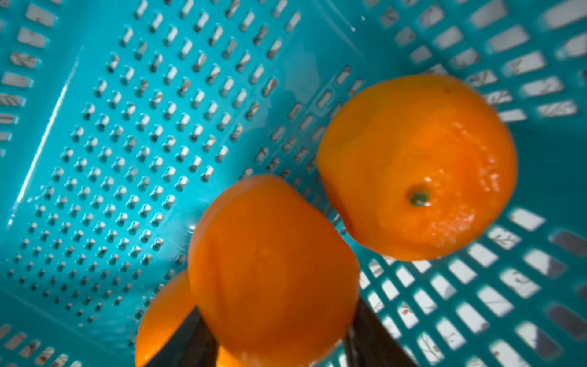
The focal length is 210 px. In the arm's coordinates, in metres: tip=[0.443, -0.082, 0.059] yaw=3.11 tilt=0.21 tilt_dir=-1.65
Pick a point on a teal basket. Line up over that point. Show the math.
Teal basket: pixel (160, 100)
Where the gripper would land: (285, 243)
Error right in the image ≈ -0.071 m
Error up in the image ≈ 0.085 m
Image right, in the arm's axes = (cos(yaw), sin(yaw)) = (cos(3.11), sin(3.11)) = (-1.000, 0.032)
Image up, in the arm's axes = (-sin(yaw), cos(yaw)) = (-0.032, -1.000)
Move = error right * image right + error up * image up = -0.071 * (-1.000, 0.032) + 0.085 * (-0.032, -1.000) = (0.068, -0.087) m
Target = tip + move = (0.443, -0.082) + (0.068, -0.087) = (0.511, -0.169) m
Distance to move = sqrt(0.068^2 + (-0.087)^2) = 0.110 m
Lined up to begin with (within 0.02 m)? 0.110 >= 0.02, so no
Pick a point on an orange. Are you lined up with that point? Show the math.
Orange: pixel (419, 166)
Where the gripper would land: (285, 243)
Error right in the image ≈ 0.042 m
Error up in the image ≈ 0.061 m
Image right, in the arm's axes = (cos(yaw), sin(yaw)) = (cos(3.11), sin(3.11)) = (-1.000, 0.032)
Image up, in the arm's axes = (-sin(yaw), cos(yaw)) = (-0.032, -1.000)
Move = error right * image right + error up * image up = 0.042 * (-1.000, 0.032) + 0.061 * (-0.032, -1.000) = (-0.044, -0.060) m
Target = tip + move = (0.443, -0.082) + (-0.044, -0.060) = (0.399, -0.142) m
Distance to move = sqrt((-0.044)^2 + (-0.060)^2) = 0.074 m
Lined up (within 0.02 m)? 0.074 >= 0.02, so no
